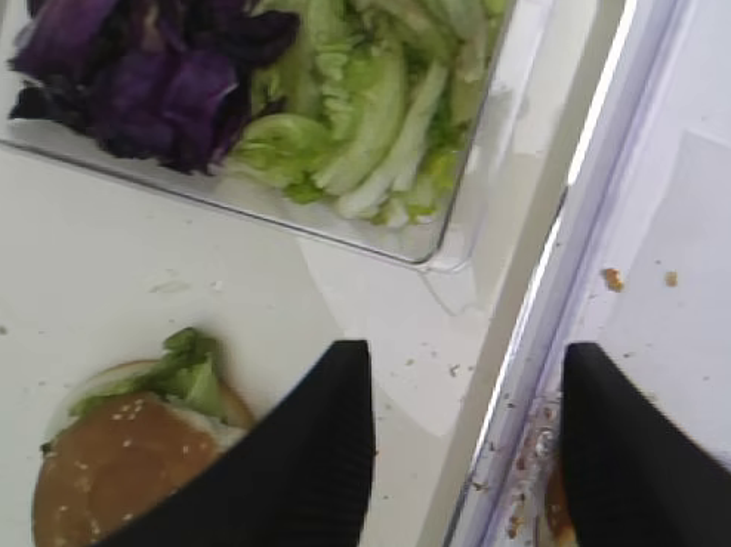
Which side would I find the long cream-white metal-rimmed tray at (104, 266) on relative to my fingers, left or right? Left, no doubt.
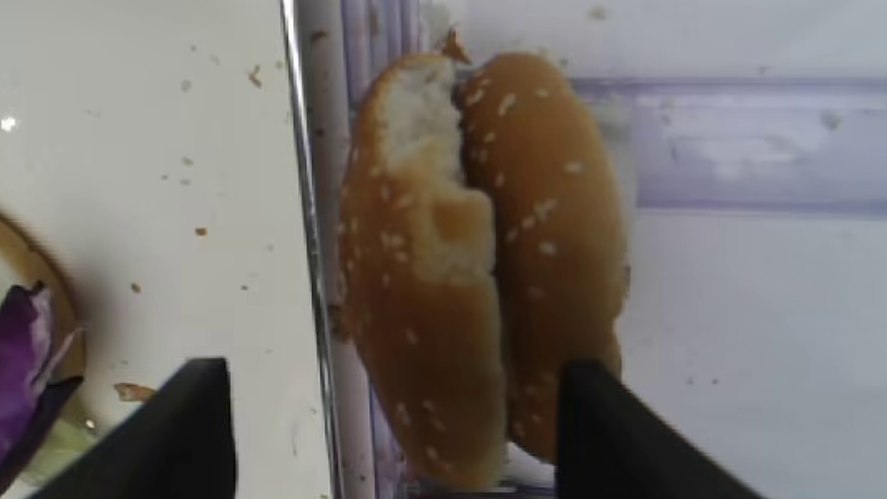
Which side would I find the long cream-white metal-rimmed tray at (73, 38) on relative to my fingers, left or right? Left, no doubt.
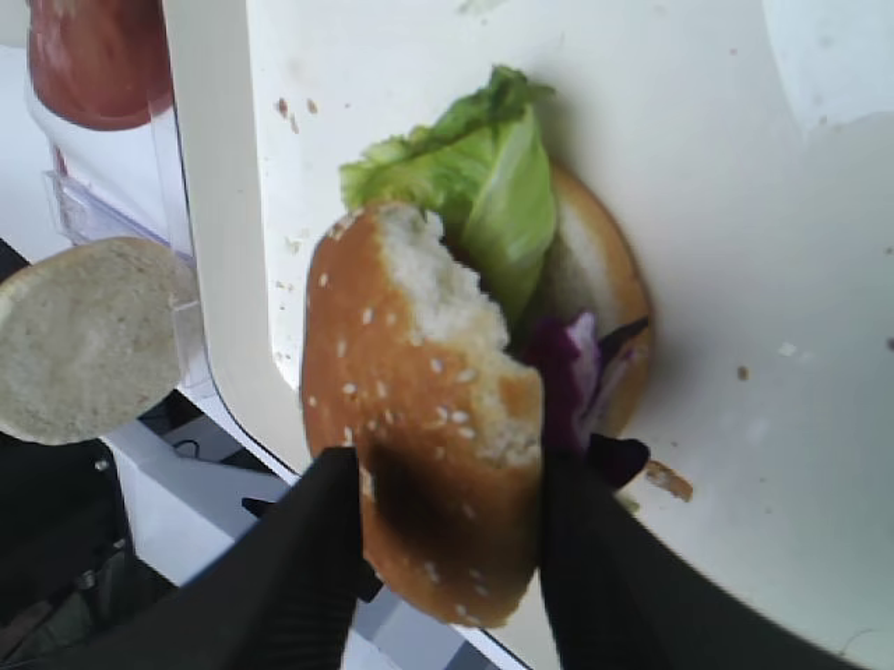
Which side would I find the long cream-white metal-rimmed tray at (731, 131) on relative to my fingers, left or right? Right, no doubt.
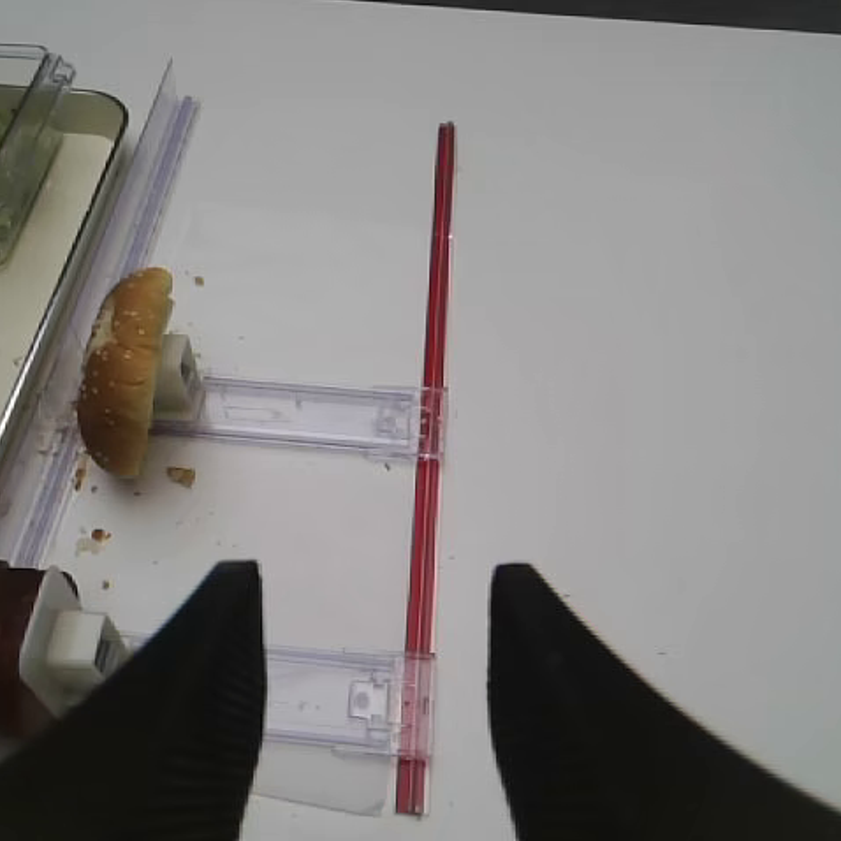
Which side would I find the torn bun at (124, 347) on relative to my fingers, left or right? Left, no doubt.
